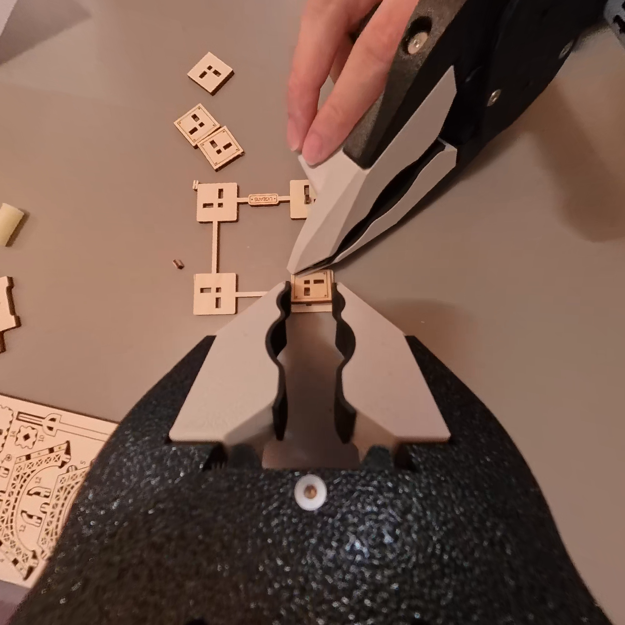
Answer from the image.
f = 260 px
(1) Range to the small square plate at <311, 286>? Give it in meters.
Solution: 0.157
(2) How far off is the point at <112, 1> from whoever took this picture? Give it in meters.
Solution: 0.190
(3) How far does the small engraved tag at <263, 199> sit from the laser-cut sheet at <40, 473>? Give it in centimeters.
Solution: 20.3
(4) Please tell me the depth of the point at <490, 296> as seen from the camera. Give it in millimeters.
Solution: 155
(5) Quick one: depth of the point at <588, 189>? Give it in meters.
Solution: 0.160
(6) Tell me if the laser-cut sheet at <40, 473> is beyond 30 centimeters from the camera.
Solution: no
